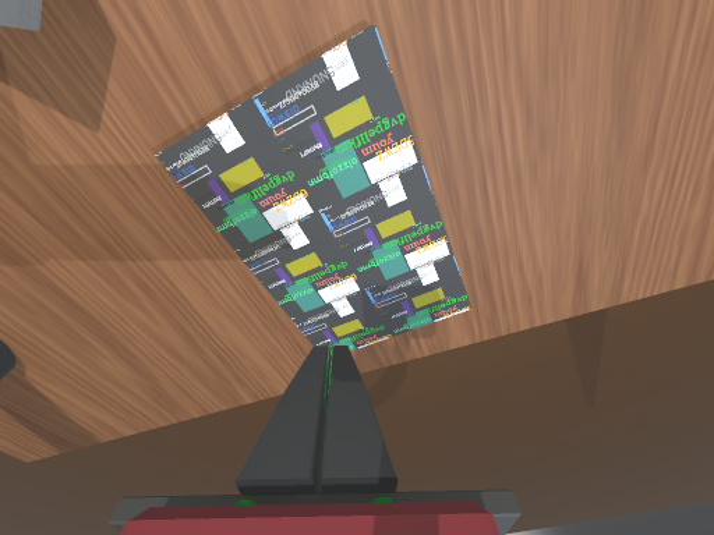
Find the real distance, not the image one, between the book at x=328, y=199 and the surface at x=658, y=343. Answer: ~2.19 m.
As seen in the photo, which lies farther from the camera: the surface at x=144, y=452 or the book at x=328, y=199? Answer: The surface at x=144, y=452.
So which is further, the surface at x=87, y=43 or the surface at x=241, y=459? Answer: The surface at x=241, y=459.
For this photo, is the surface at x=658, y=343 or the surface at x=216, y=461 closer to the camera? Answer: The surface at x=658, y=343.
